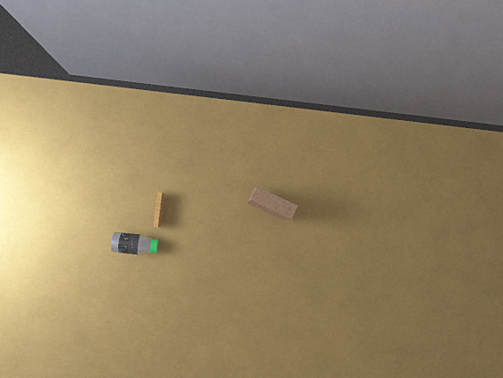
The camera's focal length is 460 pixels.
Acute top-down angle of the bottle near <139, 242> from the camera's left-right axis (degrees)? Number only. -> 5
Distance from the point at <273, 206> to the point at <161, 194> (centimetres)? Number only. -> 24.2
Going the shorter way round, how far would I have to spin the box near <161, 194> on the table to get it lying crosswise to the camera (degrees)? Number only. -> 84
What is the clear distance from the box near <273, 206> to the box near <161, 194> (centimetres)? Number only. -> 18.0
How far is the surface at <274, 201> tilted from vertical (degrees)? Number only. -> 90
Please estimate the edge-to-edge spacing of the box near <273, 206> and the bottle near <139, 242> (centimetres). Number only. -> 20.3
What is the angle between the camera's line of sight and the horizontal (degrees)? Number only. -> 84
